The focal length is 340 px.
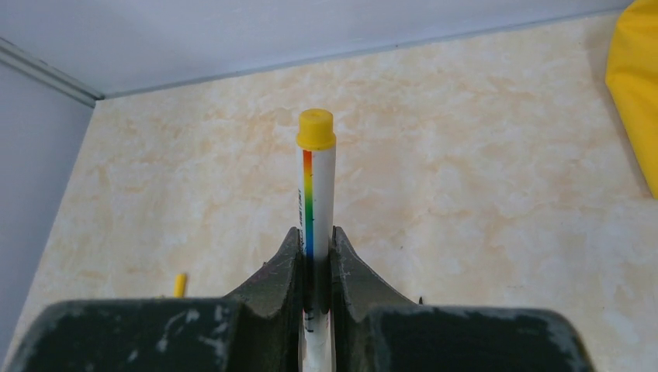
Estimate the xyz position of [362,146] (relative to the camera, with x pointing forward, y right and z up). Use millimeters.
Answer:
(393, 39, 49)

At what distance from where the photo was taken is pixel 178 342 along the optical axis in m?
0.032

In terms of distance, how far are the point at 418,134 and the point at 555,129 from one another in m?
0.129

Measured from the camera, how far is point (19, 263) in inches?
23.54

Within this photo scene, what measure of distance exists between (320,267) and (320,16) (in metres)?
0.370

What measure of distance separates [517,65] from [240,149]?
35.1 cm

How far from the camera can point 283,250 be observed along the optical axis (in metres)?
0.111

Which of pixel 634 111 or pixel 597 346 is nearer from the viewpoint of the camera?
pixel 597 346

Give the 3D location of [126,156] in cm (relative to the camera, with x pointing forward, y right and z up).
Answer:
(57.5, -34.9, 5.5)

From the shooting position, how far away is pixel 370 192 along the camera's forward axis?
37.2cm

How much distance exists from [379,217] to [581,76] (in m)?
0.238

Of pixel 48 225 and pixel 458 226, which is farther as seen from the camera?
pixel 48 225

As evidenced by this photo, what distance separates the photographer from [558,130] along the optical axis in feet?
1.028

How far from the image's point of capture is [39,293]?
559mm

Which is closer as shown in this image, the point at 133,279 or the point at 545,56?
the point at 545,56

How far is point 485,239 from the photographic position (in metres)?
0.310

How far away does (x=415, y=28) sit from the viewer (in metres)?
0.396
